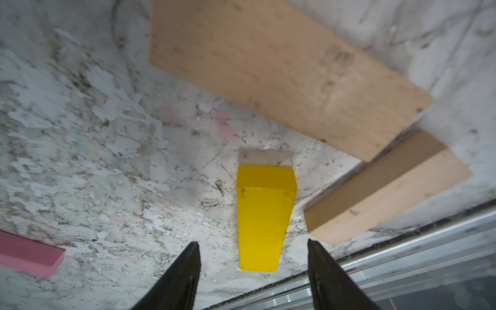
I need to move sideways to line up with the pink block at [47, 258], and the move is 7.1 inches to the left.
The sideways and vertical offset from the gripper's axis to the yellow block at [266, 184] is 0.3 inches to the right and 1.5 inches up.
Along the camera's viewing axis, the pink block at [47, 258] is 6.1 inches out.
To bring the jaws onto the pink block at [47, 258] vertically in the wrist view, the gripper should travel 2.3 inches down.
